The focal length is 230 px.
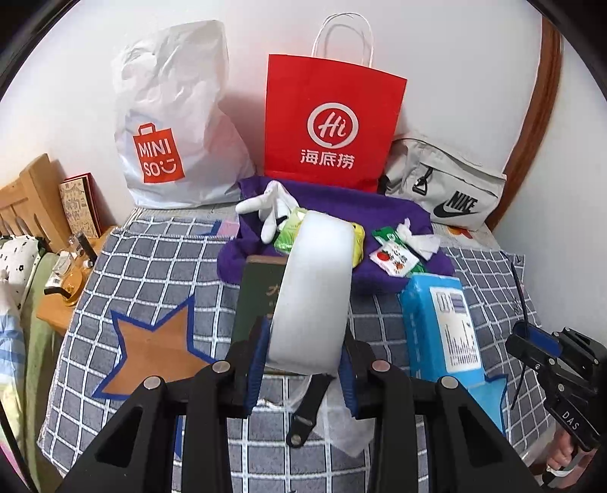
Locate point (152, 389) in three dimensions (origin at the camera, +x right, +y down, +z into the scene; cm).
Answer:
(-5.2, 4.5, 6.1)

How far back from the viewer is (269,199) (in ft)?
1.154

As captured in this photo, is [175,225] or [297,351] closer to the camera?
[297,351]

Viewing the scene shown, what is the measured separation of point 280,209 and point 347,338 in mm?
300

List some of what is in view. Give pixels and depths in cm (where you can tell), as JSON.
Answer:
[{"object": "white foam block", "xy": [313, 288], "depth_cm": 10.5}, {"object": "wooden shelf", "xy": [60, 305]}, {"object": "checked cloth", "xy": [151, 265], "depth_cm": 30.6}]

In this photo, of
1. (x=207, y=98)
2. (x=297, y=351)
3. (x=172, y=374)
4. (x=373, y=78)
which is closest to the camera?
(x=297, y=351)

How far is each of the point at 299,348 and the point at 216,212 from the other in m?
0.361

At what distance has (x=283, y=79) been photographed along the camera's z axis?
0.914 ft

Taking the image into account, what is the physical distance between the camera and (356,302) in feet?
1.022

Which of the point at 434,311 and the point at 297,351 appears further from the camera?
the point at 434,311

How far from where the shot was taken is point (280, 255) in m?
0.340

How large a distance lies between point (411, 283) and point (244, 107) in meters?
0.455

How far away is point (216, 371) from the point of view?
0.076 meters

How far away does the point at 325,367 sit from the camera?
0.096m

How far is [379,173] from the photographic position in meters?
0.413

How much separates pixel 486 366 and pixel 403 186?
0.383 m

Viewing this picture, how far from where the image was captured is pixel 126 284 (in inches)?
10.93

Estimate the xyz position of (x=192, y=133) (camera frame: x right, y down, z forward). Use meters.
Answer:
(-0.148, -0.181, 0.262)
